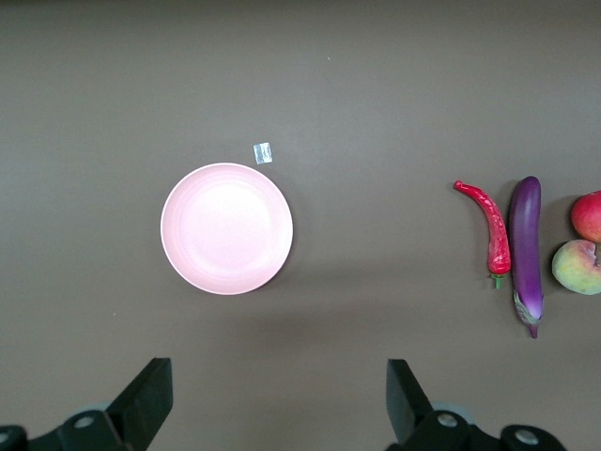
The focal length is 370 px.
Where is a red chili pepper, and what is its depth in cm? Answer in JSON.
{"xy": [500, 258], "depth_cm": 54.0}
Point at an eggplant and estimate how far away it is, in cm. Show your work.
Position in the image: (524, 210)
Edges: (524, 179), (527, 328)
Apparent span = √((527 − 524)² + (328 − 179)²) = 149 px
True span ≈ 23.0 cm
Depth = focal length × true span ÷ apparent span = 370 × 23.0 ÷ 149 = 57.1 cm
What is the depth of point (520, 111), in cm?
54.9
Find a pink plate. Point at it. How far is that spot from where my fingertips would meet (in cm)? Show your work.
Where the fingertips would meet: pixel (280, 367), depth ≈ 16.4 cm
Pink plate: pixel (226, 221), depth ≈ 55.7 cm
Forward = object depth − fingertip depth = 55.7 − 16.4 = 39.3 cm
Right of the fingertips ≈ -10.7 cm
Down from the fingertips ≈ -7.5 cm
Straight-line distance = √(forward² + right² + down²) = √(39.3² + (-10.7)² + (-7.5)²) = 41.4 cm
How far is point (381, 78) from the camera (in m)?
0.546
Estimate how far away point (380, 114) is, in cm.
55.0
